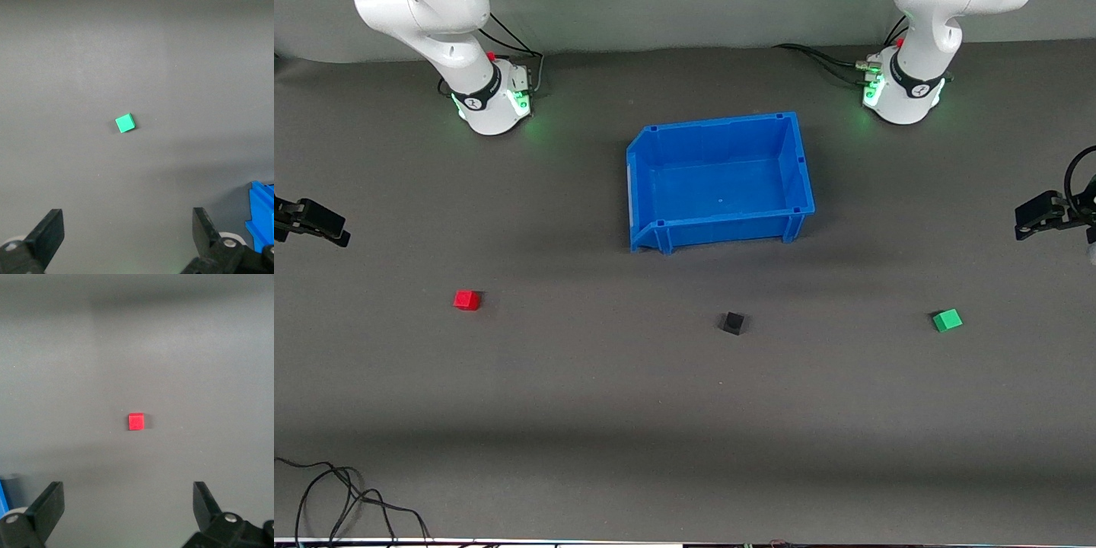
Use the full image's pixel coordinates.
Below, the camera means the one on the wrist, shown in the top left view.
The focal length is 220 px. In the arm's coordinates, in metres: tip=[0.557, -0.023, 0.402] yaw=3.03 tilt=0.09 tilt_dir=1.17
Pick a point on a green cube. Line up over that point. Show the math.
Green cube: at (124, 122)
Where the gripper would land: (143, 135)
Offset right in the image ≈ -0.045 m
Offset up in the image ≈ 0.033 m
Image right, in the arm's axes = (cos(yaw), sin(yaw)) = (cos(3.03), sin(3.03)) = (-0.994, 0.111)
Image up, in the arm's axes = (-sin(yaw), cos(yaw)) = (-0.111, -0.994)
Move = offset right × image right + offset up × image up = -0.045 × (-0.994, 0.111) + 0.033 × (-0.111, -0.994) = (0.041, -0.038) m
New position = tip + move = (0.557, -0.023) + (0.041, -0.038) = (0.598, -0.061) m
Length of the move = √(0.041² + (-0.038)²) = 0.056 m
Lined up to begin with (within 0.02 m)? 0.056 ≥ 0.02, so no
